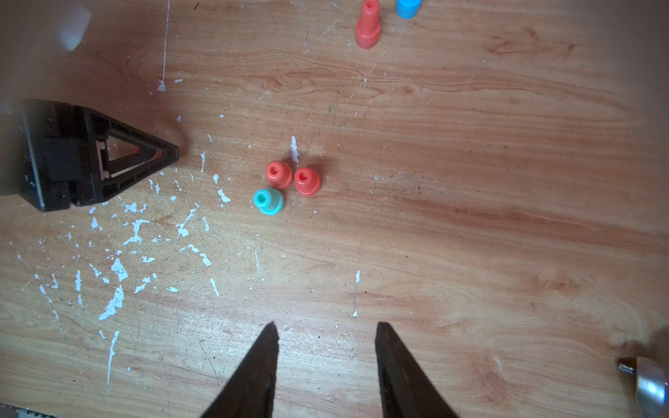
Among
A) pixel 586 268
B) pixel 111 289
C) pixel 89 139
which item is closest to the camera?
pixel 89 139

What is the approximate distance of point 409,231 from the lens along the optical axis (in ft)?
0.778

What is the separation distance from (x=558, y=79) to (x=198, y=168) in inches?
15.36

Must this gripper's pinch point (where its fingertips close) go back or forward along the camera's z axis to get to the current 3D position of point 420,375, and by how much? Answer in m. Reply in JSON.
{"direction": "back", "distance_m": 0.028}

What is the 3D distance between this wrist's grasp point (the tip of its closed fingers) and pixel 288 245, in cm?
15.5

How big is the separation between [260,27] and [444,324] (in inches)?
14.03

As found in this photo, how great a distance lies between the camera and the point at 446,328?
226 mm

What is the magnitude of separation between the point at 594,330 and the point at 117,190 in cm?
44.7

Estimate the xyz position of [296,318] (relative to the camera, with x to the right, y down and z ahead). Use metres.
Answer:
(-0.032, 0.108, 0.236)

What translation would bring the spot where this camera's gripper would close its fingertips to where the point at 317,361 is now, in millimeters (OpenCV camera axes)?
(-10, 93, 135)

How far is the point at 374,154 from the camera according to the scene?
24.7 centimetres

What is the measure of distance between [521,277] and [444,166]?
0.124 m

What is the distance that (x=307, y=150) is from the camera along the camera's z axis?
253 millimetres

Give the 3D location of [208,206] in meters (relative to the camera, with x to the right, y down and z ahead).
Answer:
(-0.129, 0.003, 0.254)

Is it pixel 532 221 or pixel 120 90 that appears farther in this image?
pixel 120 90

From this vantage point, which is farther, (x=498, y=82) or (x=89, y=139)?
(x=498, y=82)

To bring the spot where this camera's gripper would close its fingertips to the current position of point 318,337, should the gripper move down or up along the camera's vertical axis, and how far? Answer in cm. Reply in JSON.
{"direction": "down", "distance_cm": 7.3}

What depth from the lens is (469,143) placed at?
24.2 cm

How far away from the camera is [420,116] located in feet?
0.814

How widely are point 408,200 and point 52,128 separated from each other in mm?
291

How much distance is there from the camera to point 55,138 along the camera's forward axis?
16.4cm

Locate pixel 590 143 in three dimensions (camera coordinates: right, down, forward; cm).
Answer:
(26.2, -5.6, 23.4)

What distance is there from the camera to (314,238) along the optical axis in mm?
243

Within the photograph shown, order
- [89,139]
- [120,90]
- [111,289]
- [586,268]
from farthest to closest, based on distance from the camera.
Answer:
[120,90]
[111,289]
[586,268]
[89,139]

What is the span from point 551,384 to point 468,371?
7.3 centimetres

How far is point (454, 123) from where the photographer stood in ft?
0.804
